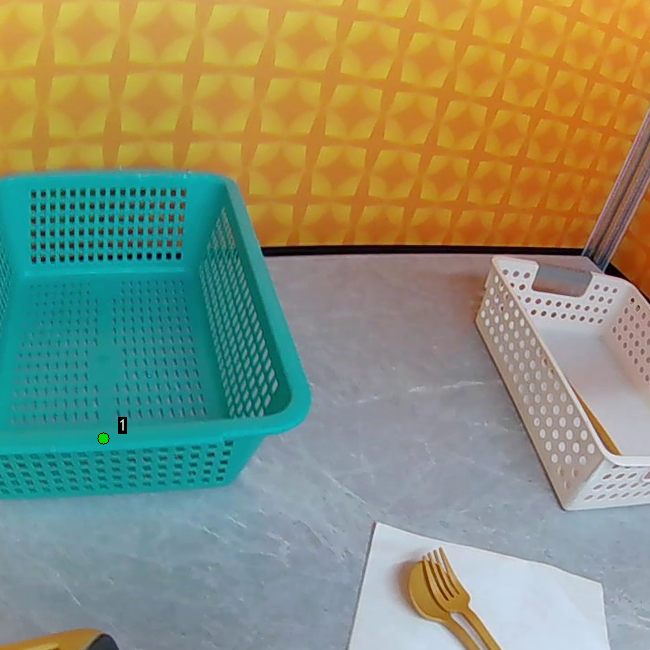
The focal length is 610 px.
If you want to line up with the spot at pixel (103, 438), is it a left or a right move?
left
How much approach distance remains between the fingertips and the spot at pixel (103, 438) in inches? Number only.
8.1
